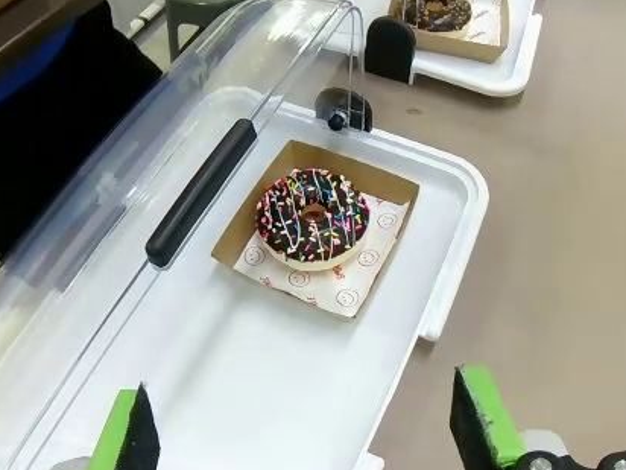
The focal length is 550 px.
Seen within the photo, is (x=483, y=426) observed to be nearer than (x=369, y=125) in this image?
Yes

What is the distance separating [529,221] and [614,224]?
0.310ft

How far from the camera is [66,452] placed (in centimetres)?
37.7

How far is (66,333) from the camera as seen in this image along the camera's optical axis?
243 mm

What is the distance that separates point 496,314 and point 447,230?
0.085m

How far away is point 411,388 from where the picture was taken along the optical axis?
41.3cm

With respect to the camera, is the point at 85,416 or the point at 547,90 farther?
the point at 547,90

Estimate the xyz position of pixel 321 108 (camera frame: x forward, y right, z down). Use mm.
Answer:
(502, 8, -117)

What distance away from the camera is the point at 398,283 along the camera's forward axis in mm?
452

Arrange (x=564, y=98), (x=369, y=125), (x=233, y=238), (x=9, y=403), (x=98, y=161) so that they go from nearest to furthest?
(x=9, y=403), (x=98, y=161), (x=233, y=238), (x=369, y=125), (x=564, y=98)

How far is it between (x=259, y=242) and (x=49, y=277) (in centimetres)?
22.2

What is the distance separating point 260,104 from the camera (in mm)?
319

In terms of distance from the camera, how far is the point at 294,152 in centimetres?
50.1

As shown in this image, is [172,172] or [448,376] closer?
[172,172]

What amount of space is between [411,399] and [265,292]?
0.481 ft

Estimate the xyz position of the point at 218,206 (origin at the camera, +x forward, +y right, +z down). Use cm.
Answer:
(49.9, -8.7, -2.6)

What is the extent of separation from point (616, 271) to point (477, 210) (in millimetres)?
151

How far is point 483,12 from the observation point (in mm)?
660

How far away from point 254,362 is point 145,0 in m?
2.126

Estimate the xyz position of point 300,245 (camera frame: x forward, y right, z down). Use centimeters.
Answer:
(43.7, -1.0, 0.8)

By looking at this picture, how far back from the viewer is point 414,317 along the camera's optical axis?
17.12 inches

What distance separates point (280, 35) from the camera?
1.188ft

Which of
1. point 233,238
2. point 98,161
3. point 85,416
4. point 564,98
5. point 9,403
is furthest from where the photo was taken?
point 564,98
